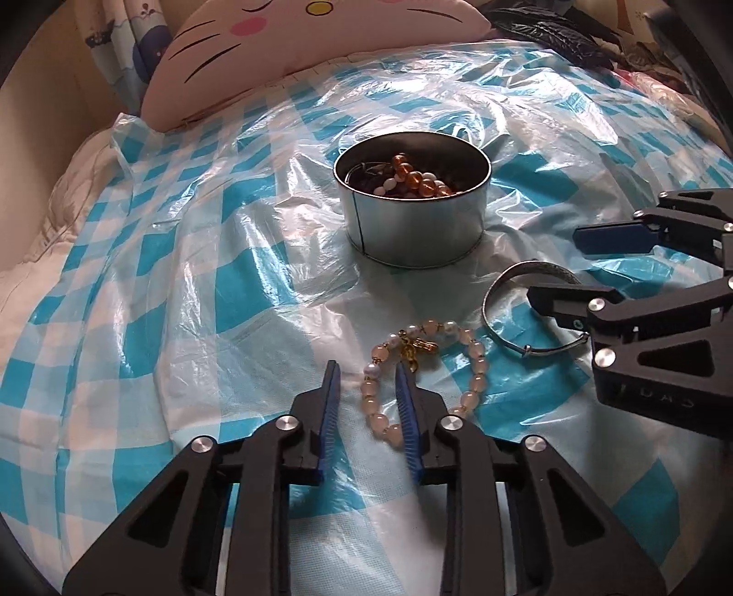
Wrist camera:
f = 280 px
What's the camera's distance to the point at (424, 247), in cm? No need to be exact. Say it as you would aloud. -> Fifteen centimetres
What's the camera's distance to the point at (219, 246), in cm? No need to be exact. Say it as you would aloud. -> Nineteen centimetres
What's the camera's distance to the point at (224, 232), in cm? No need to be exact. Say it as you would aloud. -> Twenty centimetres
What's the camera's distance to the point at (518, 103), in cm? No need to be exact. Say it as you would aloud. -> Twenty-two centimetres
